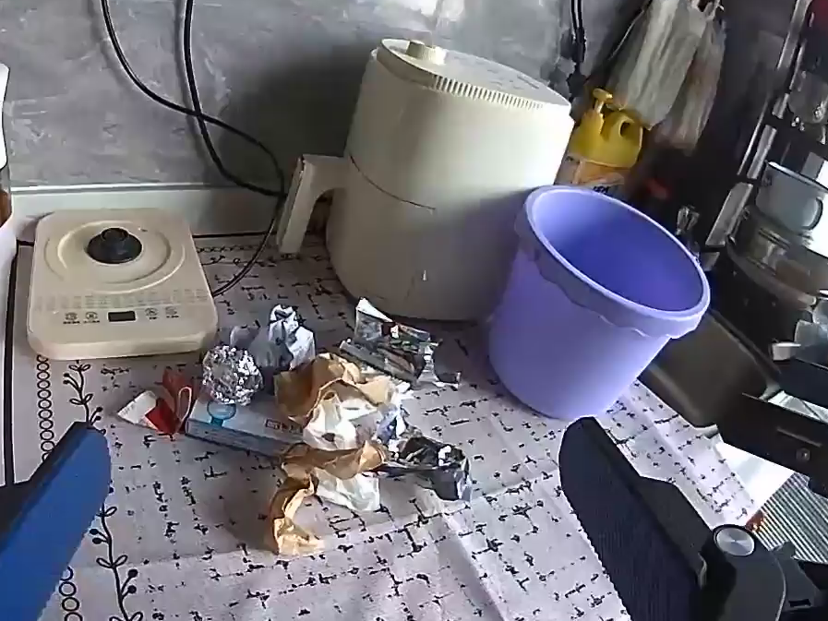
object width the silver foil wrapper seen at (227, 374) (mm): 45
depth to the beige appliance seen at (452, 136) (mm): 484
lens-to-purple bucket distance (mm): 435
